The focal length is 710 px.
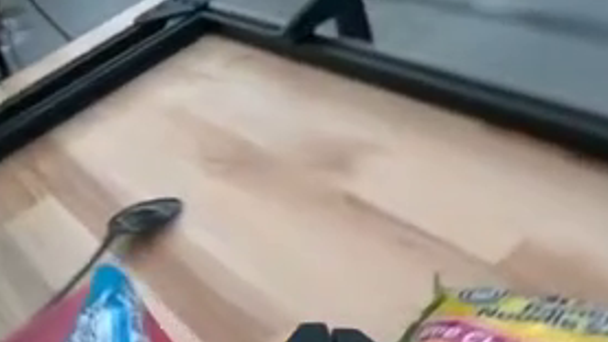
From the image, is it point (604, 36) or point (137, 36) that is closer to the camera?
point (137, 36)

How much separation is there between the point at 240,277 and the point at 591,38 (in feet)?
6.843

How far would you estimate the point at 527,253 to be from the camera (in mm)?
371

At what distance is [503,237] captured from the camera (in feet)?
1.262

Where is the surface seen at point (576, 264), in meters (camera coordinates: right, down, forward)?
(0.134, 0.047, 0.357)

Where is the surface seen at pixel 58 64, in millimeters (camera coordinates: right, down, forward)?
(-262, -112, 759)

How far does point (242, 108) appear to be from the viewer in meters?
0.580

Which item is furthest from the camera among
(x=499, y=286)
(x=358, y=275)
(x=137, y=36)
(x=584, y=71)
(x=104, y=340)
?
(x=584, y=71)

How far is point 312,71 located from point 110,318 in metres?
0.357

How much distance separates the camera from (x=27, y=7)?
420.9cm

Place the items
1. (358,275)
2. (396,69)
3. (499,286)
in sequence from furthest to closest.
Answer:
(396,69) > (358,275) > (499,286)

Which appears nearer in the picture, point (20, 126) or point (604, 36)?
point (20, 126)

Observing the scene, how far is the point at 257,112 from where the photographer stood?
57.0 cm

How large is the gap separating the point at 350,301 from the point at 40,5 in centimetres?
420.8

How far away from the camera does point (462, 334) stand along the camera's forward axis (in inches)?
11.10

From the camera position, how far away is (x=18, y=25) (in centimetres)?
402.5

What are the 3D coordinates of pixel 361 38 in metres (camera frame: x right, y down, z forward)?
(0.049, -0.114, 0.640)

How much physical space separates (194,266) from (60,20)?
12.211ft

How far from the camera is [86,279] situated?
45.4cm

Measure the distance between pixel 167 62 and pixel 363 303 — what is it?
0.402 meters

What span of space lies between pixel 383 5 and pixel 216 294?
2575 mm

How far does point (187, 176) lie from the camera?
523 millimetres

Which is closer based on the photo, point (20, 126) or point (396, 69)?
point (396, 69)
